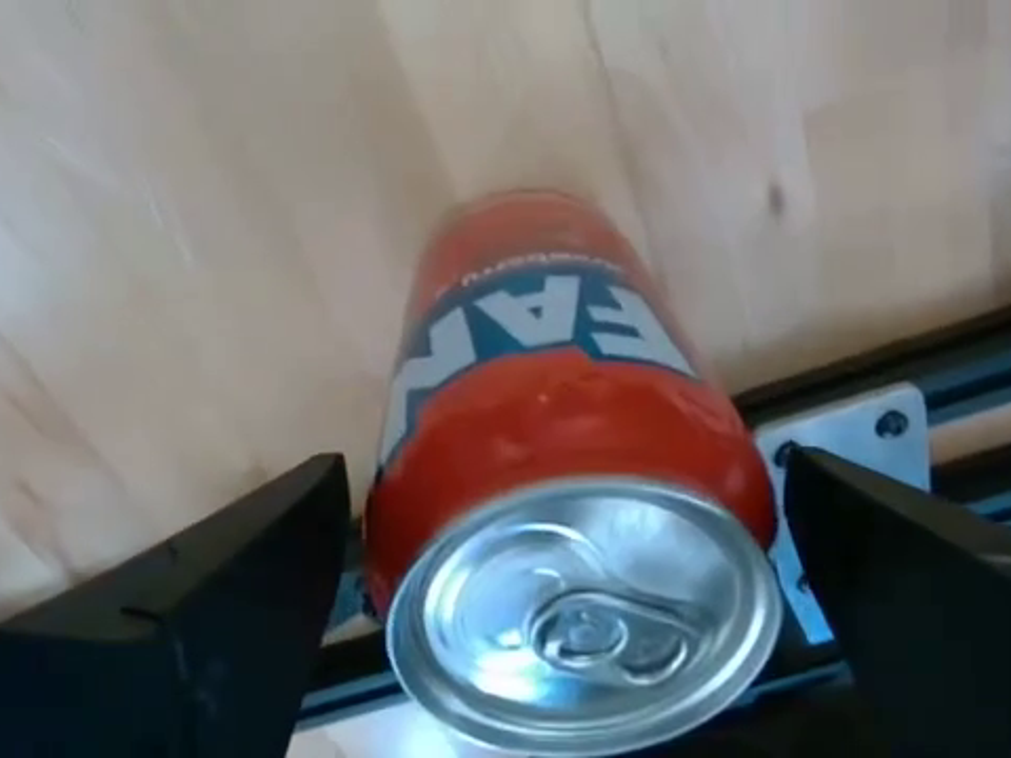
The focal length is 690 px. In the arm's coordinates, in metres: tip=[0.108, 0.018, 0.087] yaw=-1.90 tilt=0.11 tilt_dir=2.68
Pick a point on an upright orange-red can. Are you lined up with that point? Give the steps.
Upright orange-red can: at (557, 474)
Where the gripper would land: (565, 490)
Offset right in the image ≈ -0.004 m
Offset up in the image ≈ 0.020 m
Image right, in the arm's axes = (cos(yaw), sin(yaw)) = (cos(-1.90), sin(-1.90)) = (-0.323, -0.946)
Image up, in the arm's axes = (-sin(yaw), cos(yaw)) = (0.946, -0.323)
Move = offset right * image right + offset up * image up = -0.004 * (-0.323, -0.946) + 0.020 * (0.946, -0.323) = (0.020, -0.003) m
Goal = tip + move = (0.108, 0.018) + (0.020, -0.003) = (0.128, 0.015) m
Length of the move = sqrt(0.020^2 + (-0.003)^2) = 0.02022 m
Lined up (within 0.02 m)? 0.02022 >= 0.02, so no
